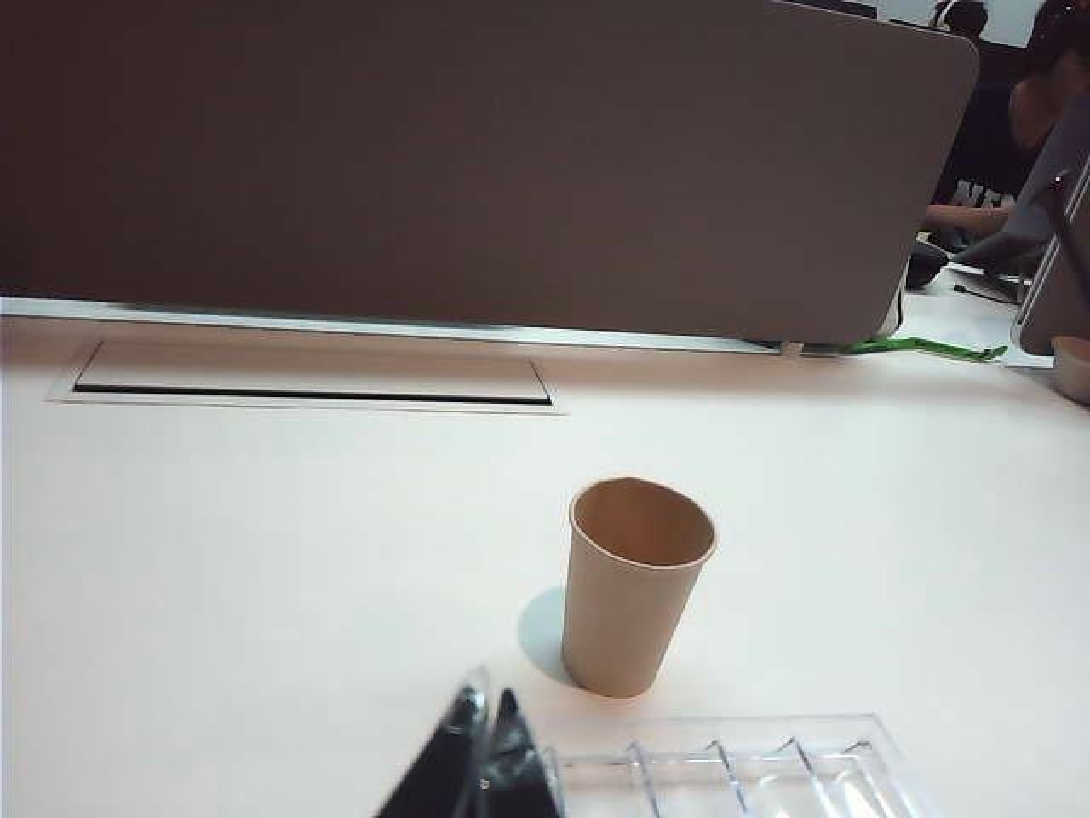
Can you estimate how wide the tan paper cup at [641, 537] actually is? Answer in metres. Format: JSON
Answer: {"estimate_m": 0.058}
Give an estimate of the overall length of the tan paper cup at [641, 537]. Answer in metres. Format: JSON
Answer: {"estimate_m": 0.109}
